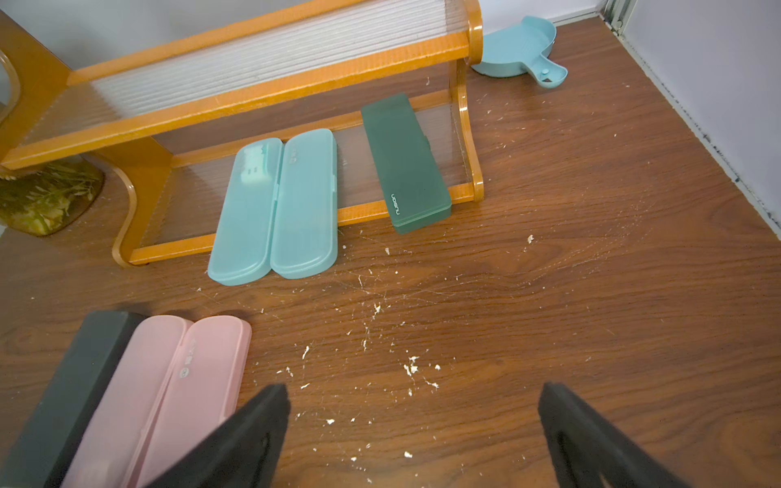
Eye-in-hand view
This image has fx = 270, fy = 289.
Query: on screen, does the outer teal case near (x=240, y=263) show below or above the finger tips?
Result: The outer teal case near (x=240, y=263) appears above the finger tips in the image.
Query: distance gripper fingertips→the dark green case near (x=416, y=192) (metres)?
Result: Looks like 0.247 m.
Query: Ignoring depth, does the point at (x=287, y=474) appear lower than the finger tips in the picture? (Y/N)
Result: Y.
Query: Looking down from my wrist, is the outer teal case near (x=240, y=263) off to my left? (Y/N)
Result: Y
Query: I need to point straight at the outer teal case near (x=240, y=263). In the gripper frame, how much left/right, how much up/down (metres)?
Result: It's 0.196 m left and 0.076 m down.
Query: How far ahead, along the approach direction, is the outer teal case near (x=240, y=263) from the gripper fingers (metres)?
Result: Roughly 0.219 m.
